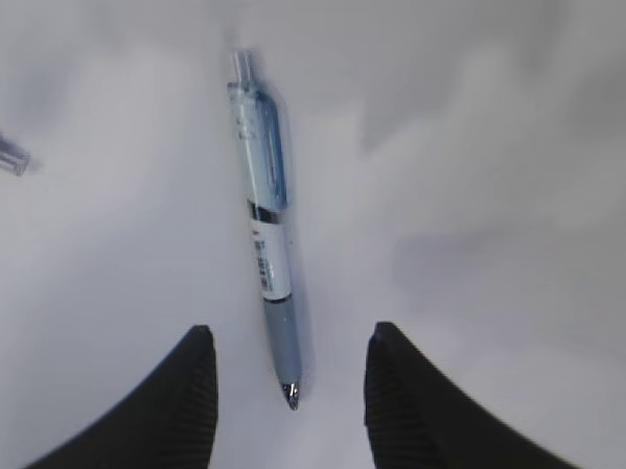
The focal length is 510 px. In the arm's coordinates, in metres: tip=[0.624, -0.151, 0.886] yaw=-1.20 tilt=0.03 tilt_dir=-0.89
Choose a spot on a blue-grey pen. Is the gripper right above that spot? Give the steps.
Blue-grey pen: pixel (254, 109)
Going straight down, the gripper lands at: (279, 212)
Gap right in the image ~ -0.009 m
Gap up in the image ~ 0.038 m
Image right, in the arm's axes = (cos(yaw), sin(yaw)) = (cos(-1.20), sin(-1.20)) = (0.362, -0.932)
Image up, in the arm's axes = (-sin(yaw), cos(yaw)) = (0.932, 0.362)
Move = gap right * image right + gap up * image up = -0.009 * (0.362, -0.932) + 0.038 * (0.932, 0.362) = (0.032, 0.022) m
Target = tip + move = (0.624, -0.151) + (0.032, 0.022) = (0.656, -0.129) m
Distance to move = sqrt(0.032**2 + 0.022**2) = 0.039 m
Lined up (within 0.02 m)? 0.039 >= 0.02, so no
